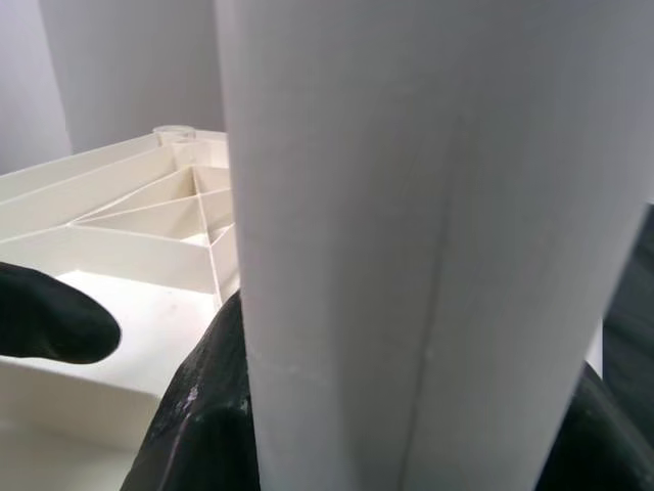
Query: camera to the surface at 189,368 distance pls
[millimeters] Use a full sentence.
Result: The estimated depth of the surface at 189,368 from the camera is 64mm.
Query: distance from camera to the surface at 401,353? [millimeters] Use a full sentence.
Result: By my estimate, the surface at 401,353 is 57mm from the camera.
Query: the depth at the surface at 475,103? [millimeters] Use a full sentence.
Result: The surface at 475,103 appears at a camera distance of 45mm.
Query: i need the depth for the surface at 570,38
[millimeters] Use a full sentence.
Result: Looking through the camera, the surface at 570,38 is about 43mm away.
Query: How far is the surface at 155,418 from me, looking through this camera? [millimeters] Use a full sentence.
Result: The distance between the lens and the surface at 155,418 is 59mm.
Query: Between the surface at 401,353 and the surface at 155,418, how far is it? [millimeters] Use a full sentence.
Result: The Euclidean distance from the surface at 155,418 to the surface at 401,353 measures 36mm.
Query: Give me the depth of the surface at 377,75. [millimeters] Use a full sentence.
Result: The surface at 377,75 lies at roughly 46mm from the camera.
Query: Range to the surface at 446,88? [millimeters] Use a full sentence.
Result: The distance between the lens and the surface at 446,88 is 45mm.
